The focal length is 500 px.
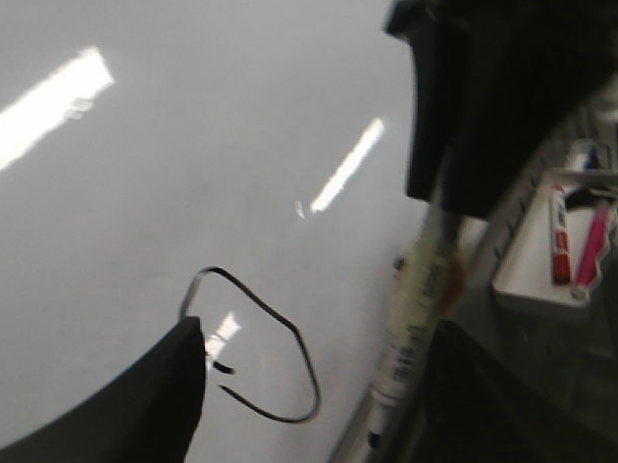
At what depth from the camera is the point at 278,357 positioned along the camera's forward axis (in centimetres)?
28.2

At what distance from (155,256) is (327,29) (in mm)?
234

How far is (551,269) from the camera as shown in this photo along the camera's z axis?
502mm

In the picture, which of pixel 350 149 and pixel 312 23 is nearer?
pixel 350 149

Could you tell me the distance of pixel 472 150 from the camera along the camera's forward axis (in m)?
0.173

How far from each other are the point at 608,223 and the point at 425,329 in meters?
0.416

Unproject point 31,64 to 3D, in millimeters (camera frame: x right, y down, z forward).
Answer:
(-163, -98, 297)

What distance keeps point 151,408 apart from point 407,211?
291mm

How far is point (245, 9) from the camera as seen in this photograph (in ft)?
1.230

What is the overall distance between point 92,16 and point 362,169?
0.204 metres

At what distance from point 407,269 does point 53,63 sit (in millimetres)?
247

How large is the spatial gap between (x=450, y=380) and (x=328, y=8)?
37.5 cm

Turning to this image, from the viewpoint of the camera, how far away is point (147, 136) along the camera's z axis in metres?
0.306

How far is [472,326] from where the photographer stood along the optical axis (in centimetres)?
47.3

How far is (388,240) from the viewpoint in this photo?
0.338m

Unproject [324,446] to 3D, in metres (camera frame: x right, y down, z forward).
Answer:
(0.008, 0.113, 0.272)

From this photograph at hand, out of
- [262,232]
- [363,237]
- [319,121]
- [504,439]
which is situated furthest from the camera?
[319,121]

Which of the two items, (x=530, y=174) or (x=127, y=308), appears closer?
(x=127, y=308)

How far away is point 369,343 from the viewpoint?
0.304 m

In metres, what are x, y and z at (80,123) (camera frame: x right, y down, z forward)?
(-0.133, -0.063, 0.294)

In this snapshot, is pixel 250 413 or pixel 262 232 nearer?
pixel 250 413

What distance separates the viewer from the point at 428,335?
197 millimetres

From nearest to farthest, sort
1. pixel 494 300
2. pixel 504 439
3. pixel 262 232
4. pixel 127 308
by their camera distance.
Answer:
1. pixel 504 439
2. pixel 127 308
3. pixel 262 232
4. pixel 494 300
